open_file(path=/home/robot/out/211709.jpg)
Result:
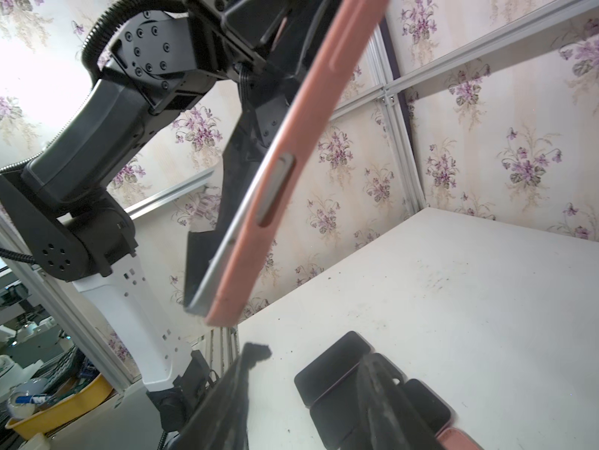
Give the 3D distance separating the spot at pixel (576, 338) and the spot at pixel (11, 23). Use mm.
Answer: My estimate is 1111 mm.
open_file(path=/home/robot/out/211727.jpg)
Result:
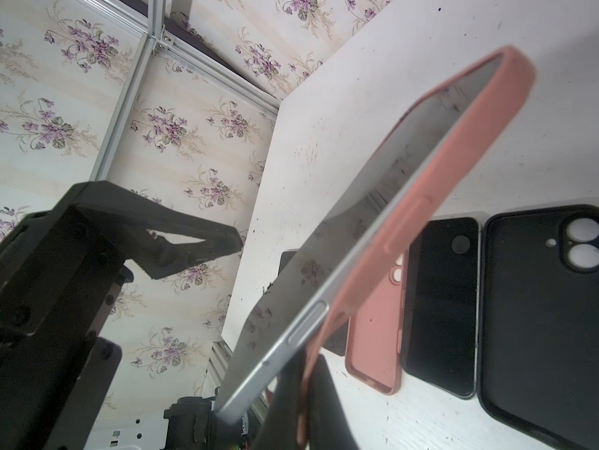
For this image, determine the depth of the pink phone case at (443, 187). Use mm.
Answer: Maybe 71 mm.
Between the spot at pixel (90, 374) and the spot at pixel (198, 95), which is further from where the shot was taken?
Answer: The spot at pixel (198, 95) is more distant.
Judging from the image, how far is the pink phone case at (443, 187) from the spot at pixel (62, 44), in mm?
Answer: 894 mm or so.
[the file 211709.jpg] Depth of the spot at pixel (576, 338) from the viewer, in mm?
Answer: 345 mm.
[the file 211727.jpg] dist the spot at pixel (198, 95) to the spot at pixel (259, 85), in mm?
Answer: 199 mm or so.
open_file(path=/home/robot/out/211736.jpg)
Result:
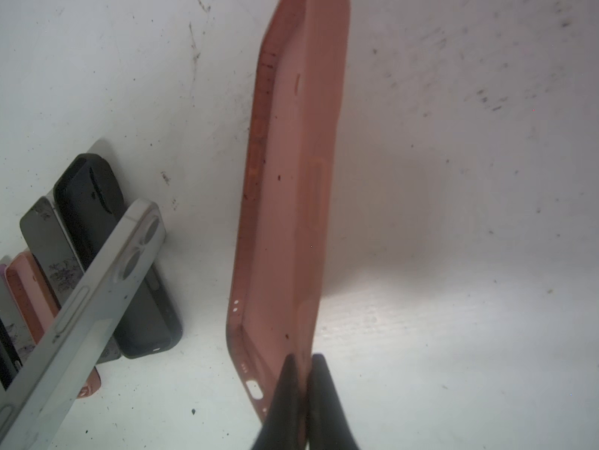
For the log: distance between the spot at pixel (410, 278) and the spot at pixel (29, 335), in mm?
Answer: About 405 mm, straight-line.
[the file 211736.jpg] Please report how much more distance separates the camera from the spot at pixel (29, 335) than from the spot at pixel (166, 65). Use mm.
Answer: 134 mm.
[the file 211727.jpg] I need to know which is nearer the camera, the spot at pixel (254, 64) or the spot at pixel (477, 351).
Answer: Closer: the spot at pixel (477, 351)
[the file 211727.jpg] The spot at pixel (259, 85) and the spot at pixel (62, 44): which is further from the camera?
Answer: The spot at pixel (259, 85), it's more distant.
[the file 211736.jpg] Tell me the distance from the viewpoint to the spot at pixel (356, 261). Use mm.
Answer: Somewhere near 132 mm.
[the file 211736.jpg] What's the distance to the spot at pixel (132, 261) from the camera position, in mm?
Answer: It's 133 mm away.
